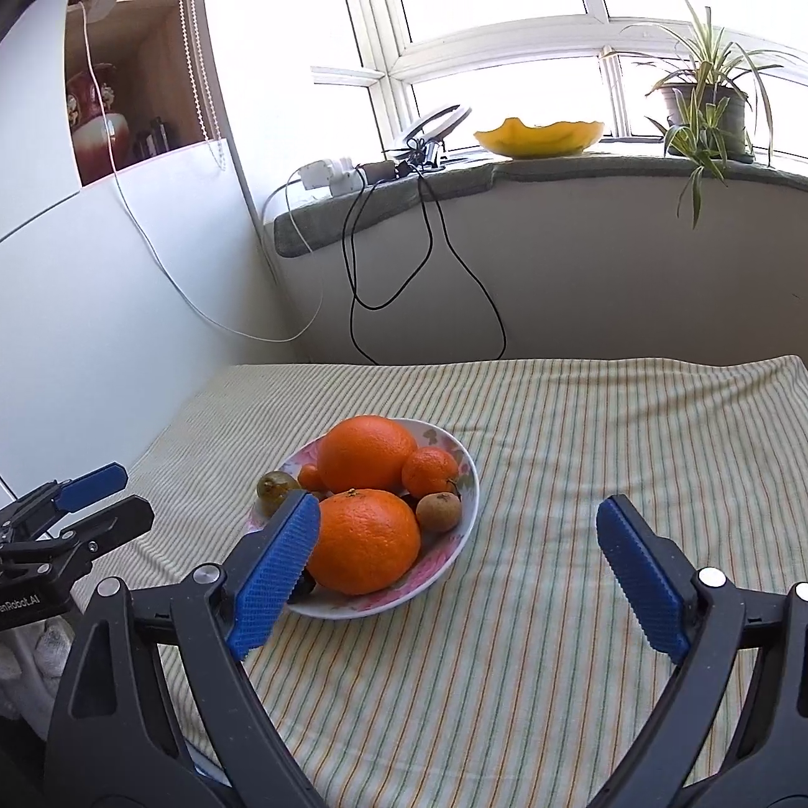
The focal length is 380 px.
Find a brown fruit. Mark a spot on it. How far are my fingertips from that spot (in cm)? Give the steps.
Where the fingertips would meet: at (459, 499), depth ~ 12.9 cm
Brown fruit: at (437, 511), depth ~ 21.9 cm
Ahead = object depth - fingertip depth = 21.9 - 12.9 = 9.0 cm
Right of the fingertips ~ -1.2 cm
Down from the fingertips ~ 3.3 cm
Distance = sqrt(ahead**2 + right**2 + down**2) = sqrt(9.0**2 + (-1.2)**2 + 3.3**2) = 9.7 cm
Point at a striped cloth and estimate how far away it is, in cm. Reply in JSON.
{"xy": [513, 683], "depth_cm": 16.0}
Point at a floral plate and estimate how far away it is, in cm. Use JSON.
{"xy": [440, 548], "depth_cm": 21.8}
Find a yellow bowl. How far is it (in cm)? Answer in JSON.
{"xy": [516, 141], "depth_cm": 41.4}
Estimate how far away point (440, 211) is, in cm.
49.2
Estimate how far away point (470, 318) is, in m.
0.593
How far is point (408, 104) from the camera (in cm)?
100.5
